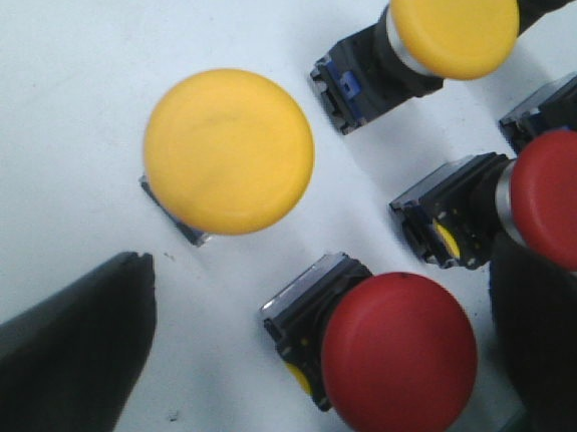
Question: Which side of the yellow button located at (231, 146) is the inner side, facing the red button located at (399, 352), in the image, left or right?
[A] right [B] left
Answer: A

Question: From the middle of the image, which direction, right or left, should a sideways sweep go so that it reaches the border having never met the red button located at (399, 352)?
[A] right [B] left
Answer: B

